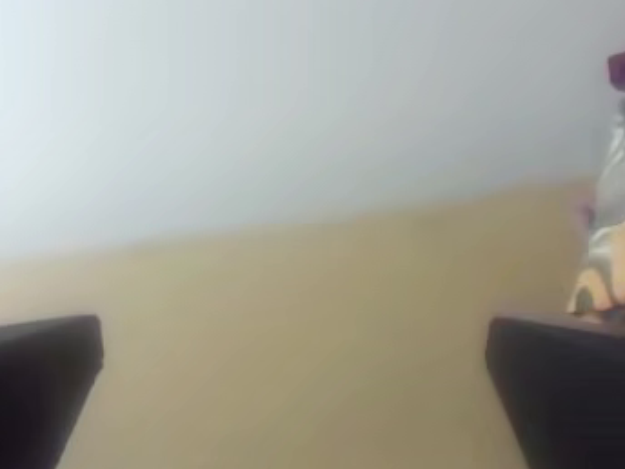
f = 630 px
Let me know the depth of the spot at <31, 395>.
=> roughly 84 mm
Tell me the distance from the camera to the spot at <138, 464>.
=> roughly 348 mm
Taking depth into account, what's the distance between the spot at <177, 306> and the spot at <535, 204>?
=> roughly 322 mm
